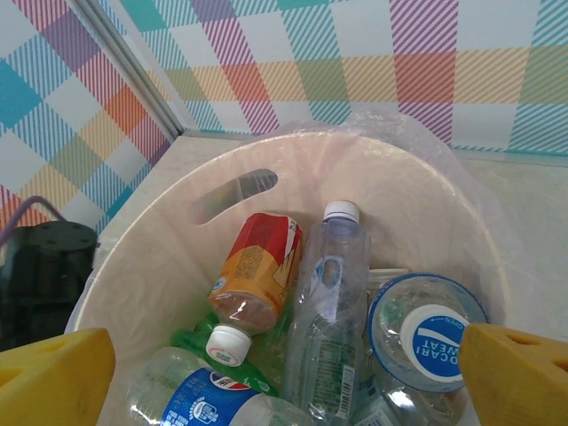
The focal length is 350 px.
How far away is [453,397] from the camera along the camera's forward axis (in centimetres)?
23.1

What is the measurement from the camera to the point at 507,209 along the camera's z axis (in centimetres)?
50.0

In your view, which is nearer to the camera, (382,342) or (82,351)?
(82,351)

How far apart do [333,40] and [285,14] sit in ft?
0.289

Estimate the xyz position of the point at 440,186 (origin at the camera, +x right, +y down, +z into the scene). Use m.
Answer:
(0.098, -0.017, 0.212)

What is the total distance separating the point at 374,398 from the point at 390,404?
1.2cm

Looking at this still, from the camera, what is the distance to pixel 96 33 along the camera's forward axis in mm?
745

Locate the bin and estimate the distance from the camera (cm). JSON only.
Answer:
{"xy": [178, 231], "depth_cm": 30.4}

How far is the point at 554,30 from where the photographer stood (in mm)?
423

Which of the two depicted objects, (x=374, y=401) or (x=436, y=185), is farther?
(x=374, y=401)

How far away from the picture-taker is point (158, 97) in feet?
2.881

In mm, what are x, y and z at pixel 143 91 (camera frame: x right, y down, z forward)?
(-337, -303, 857)

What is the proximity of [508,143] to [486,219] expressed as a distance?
0.480 m

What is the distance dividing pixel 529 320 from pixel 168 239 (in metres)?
0.253

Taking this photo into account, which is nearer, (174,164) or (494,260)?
(494,260)

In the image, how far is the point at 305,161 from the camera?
0.980 feet

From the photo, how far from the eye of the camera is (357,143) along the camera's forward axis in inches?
10.04

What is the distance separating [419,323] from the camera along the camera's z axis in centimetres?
15.3
